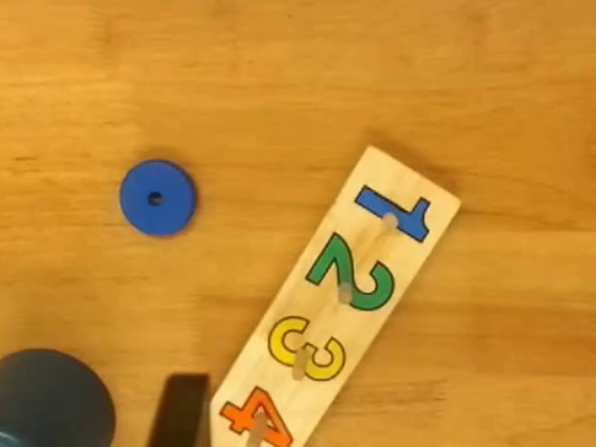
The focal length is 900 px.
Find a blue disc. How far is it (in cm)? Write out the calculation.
Pixel: (154, 189)
Opposite edges: (157, 160), (157, 236)
Size in the image = 236 - 160 = 76 px
Real size: about 3.9 cm
Depth = focal length * real size / size in the image = 900 * 3.9 / 76 = 46.2 cm
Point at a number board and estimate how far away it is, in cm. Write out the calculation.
Pixel: (388, 216)
Opposite edges: (264, 315), (353, 370)
Size in the image = sqrt((353 - 264)^2 + (370 - 315)^2) = 105 px
Real size: about 5.5 cm
Depth = focal length * real size / size in the image = 900 * 5.5 / 105 = 47.1 cm
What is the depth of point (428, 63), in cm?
43.6
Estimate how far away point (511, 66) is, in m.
0.43
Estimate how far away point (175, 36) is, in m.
0.44
